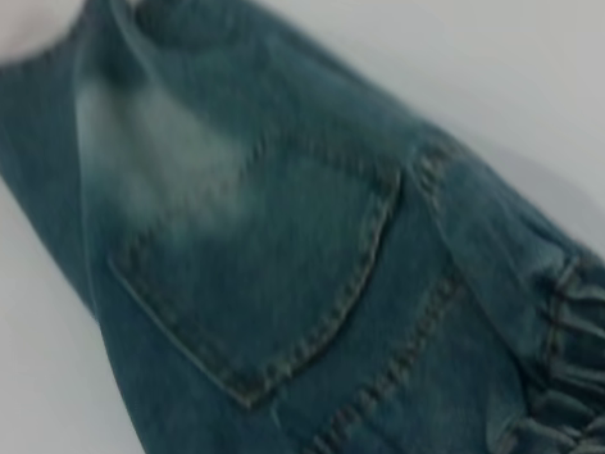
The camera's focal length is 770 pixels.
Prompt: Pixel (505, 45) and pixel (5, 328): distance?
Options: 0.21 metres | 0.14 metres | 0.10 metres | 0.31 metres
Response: 0.31 metres

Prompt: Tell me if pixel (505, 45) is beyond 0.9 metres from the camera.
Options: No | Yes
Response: No

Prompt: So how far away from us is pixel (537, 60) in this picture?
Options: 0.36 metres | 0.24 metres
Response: 0.36 metres

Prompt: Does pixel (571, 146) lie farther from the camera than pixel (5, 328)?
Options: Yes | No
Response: No

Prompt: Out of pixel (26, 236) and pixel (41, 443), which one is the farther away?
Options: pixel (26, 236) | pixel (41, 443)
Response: pixel (26, 236)

